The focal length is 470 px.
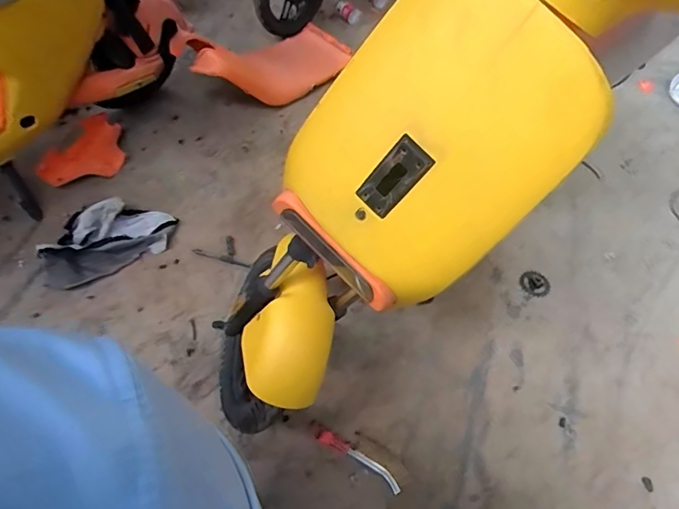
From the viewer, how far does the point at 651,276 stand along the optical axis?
1347mm

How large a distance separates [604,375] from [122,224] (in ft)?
4.25

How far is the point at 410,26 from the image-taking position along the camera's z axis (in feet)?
1.62

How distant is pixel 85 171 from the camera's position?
1364 mm

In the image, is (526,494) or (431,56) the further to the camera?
(526,494)

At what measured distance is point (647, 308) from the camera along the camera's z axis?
4.196ft

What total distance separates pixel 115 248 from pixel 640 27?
1211 millimetres

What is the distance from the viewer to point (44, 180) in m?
1.29

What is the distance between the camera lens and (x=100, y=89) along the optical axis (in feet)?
4.30

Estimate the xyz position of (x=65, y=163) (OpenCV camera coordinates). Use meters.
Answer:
(-0.800, -0.266, 1.380)

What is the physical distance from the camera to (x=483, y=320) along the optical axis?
4.069 feet

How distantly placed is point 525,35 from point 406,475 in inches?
34.63

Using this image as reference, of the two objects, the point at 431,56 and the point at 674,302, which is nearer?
the point at 431,56

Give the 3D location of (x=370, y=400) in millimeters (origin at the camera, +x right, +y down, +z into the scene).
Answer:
(71, 335, 1085)

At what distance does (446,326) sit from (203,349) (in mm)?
609

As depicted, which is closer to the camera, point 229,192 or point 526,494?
point 526,494

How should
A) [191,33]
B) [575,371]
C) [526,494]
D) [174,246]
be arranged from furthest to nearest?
[191,33], [174,246], [575,371], [526,494]

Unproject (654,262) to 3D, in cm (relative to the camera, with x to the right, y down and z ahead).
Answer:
(91.8, 2.4, 137.8)

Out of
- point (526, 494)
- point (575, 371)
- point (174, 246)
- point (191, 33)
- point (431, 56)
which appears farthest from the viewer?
point (191, 33)

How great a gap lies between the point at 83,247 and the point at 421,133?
1030 millimetres

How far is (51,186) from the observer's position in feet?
4.20

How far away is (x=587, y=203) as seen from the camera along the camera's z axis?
4.919 ft

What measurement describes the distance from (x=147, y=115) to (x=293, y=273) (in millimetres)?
1003
